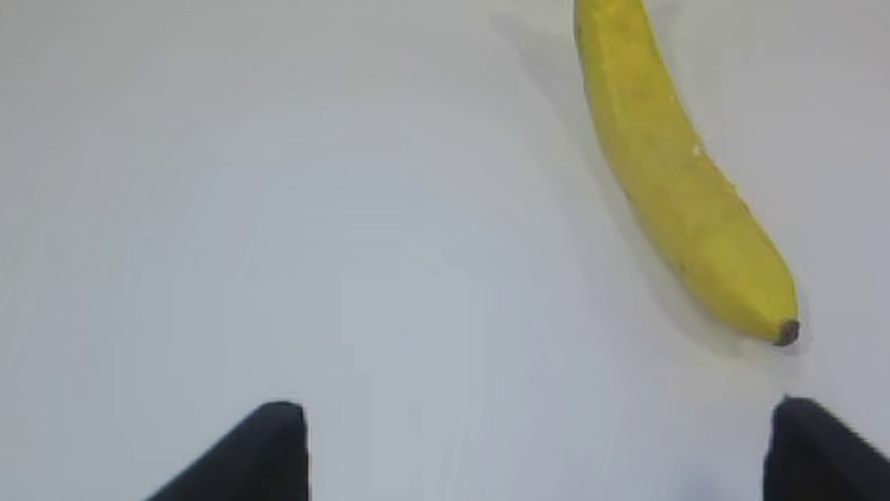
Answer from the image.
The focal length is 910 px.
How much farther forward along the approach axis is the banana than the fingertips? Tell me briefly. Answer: 274 mm from the fingertips.
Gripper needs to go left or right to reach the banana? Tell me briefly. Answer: Right, as far as I can tell.
